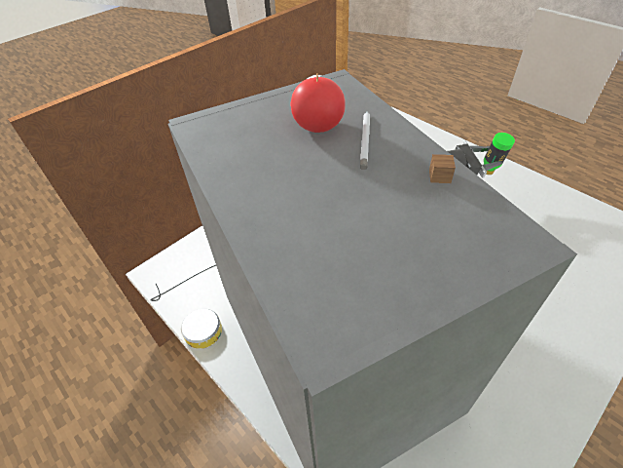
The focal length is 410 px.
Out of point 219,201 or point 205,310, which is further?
point 205,310

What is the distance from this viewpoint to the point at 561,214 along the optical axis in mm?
1130

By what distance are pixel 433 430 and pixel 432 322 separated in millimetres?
451

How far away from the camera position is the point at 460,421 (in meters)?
0.779

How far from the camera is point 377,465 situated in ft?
2.302

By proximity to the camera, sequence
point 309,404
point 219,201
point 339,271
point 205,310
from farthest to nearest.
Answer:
point 205,310
point 219,201
point 339,271
point 309,404

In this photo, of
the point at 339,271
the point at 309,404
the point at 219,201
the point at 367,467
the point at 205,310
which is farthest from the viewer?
the point at 205,310

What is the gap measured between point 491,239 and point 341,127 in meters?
0.274

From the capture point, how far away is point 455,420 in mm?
776

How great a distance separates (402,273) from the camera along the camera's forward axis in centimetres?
42.7

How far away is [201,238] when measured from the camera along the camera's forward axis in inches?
44.09

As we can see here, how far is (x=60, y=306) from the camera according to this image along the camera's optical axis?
6.338 feet

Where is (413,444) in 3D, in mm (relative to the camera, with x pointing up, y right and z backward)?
(-371, 180, -729)

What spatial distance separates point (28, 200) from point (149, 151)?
169.1 centimetres

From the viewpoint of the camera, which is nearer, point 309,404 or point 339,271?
point 309,404

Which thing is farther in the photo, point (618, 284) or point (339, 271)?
point (618, 284)

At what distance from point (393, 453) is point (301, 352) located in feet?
1.477

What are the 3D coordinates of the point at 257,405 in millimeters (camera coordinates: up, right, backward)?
(-338, -107, -814)

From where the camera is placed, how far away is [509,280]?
0.416 meters

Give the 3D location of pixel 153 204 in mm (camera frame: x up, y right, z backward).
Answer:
(98, -521, -1358)

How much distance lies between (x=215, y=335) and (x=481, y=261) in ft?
2.069

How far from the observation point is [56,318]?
1.889 metres

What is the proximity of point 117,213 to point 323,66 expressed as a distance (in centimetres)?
92.5
